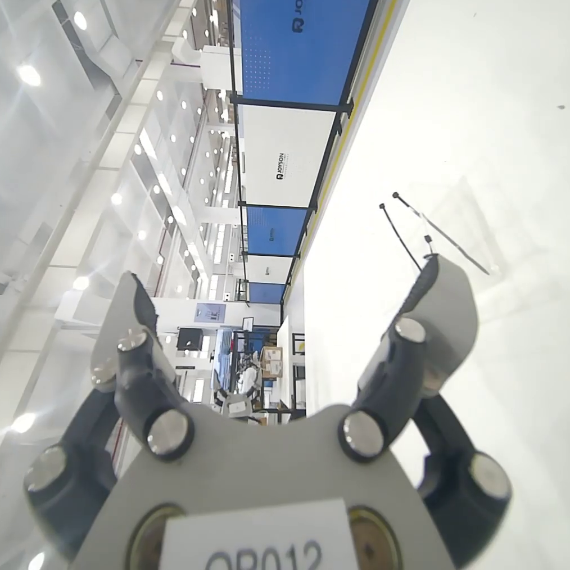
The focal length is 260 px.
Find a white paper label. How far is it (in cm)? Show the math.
Position in the image: (294, 535)
Endpoints: (164, 534), (351, 534)
Size in pixels = 351 - 164 = 187 px
Actual size ≈ 3.4 cm
Distance from the camera = focal length · actual size / size in pixels = 260 · 3.4 / 187 = 4.7 cm
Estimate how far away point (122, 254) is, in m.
5.090
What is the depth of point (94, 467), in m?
0.067
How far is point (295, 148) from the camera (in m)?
2.661
